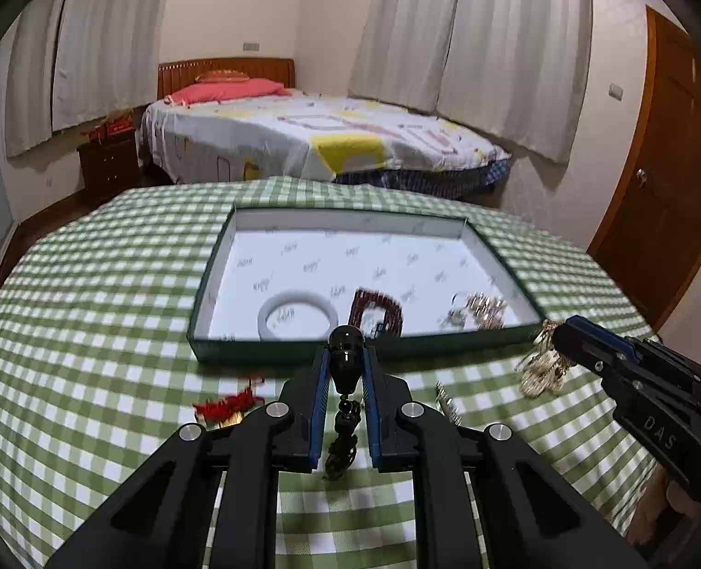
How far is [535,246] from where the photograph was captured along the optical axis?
1.519ft

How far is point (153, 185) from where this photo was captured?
5.197 feet

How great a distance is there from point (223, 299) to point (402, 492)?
22.3 cm

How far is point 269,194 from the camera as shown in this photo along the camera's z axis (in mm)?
438

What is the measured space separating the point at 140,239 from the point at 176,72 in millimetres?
2278

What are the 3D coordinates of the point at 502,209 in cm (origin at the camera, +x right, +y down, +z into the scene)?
(98.7, -48.8, 160.3)

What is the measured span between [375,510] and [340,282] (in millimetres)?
216

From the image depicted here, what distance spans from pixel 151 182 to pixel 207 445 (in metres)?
2.25

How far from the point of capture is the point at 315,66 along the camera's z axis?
2076 mm

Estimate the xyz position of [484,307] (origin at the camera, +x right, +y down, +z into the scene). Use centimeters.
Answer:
(14.3, 2.4, 27.8)

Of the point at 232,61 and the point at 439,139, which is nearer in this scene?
the point at 439,139

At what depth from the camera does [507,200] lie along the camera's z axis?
5.107 ft

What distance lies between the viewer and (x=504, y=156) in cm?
133.9

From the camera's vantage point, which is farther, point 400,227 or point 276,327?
point 400,227

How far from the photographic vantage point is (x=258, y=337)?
0.23 meters

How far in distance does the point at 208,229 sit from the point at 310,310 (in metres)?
0.20

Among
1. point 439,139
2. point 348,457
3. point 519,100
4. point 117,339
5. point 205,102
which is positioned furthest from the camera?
point 205,102

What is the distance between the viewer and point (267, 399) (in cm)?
18.6

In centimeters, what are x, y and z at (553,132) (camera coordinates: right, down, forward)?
(112.0, -83.7, 109.6)

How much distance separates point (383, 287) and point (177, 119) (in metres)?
1.40

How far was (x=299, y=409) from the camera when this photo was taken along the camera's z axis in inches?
3.04

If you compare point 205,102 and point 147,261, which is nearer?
point 147,261

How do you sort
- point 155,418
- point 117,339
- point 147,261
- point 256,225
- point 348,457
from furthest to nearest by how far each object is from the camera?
point 256,225 → point 147,261 → point 117,339 → point 155,418 → point 348,457
